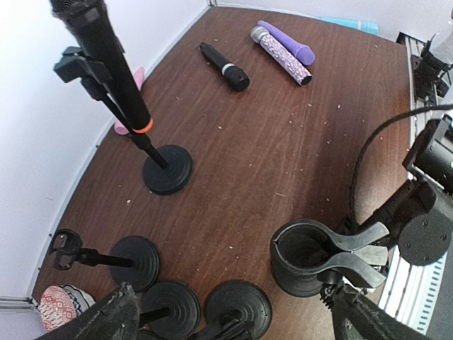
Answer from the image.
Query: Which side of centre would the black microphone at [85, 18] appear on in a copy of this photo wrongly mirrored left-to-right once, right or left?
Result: right
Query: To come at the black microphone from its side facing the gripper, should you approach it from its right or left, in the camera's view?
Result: right
